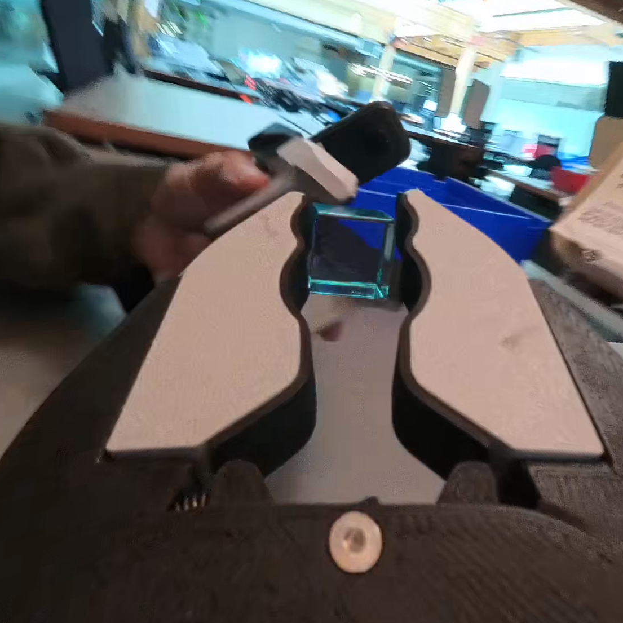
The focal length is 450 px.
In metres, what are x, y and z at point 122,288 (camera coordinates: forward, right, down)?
(0.311, -0.120, -0.020)

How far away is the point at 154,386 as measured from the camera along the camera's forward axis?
78 millimetres

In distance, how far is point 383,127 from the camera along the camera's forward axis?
27.8cm

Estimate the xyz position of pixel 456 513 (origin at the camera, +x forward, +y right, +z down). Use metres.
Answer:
(0.056, 0.017, 0.022)

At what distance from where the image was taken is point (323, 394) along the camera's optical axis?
1.004 ft

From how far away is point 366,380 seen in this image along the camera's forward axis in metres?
0.330

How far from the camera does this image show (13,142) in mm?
283

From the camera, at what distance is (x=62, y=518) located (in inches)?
2.54

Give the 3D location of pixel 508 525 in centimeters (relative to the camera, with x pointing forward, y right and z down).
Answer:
(5.5, 2.3, 2.3)

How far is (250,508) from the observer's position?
2.33 inches

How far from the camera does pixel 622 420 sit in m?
0.067

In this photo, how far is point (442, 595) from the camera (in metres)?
0.051

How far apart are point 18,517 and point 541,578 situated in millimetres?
61
